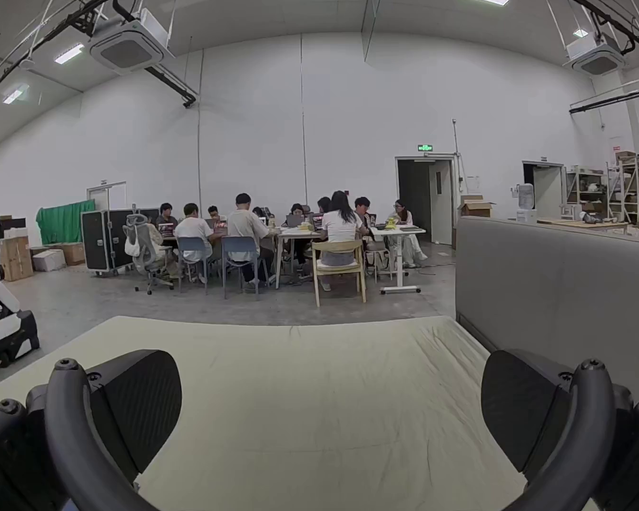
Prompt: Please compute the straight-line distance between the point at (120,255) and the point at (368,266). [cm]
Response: ~481.9 centimetres

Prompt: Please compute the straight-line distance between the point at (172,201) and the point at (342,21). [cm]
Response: ~603.8 centimetres

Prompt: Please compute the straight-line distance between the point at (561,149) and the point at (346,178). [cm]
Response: ~679.1 centimetres

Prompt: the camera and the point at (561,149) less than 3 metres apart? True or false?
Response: False

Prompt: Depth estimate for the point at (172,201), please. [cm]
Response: ~601.9 centimetres

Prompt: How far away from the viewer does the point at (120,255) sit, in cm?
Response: ~456.3 centimetres

